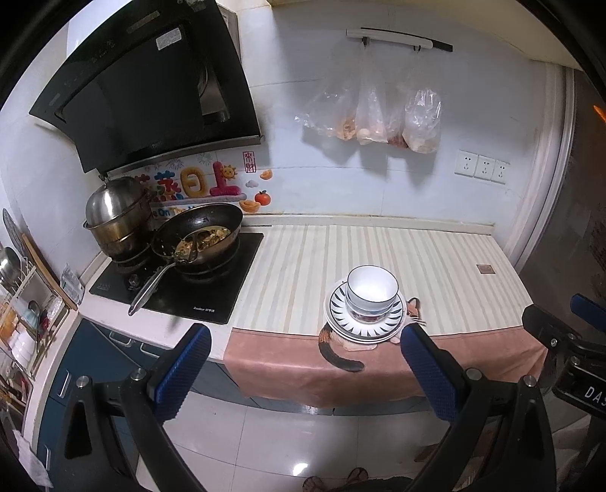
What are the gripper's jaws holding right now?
Nothing; they're open and empty.
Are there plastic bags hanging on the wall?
Yes, clear plastic bags are hanging from a rack on the wall.
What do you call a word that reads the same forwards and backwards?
A palindrome
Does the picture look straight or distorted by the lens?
Distorted, with a wide fisheye look.
If I'm looking through this camera, how far away is the spot at (303,265)? A rough figure will do.
71 centimeters.
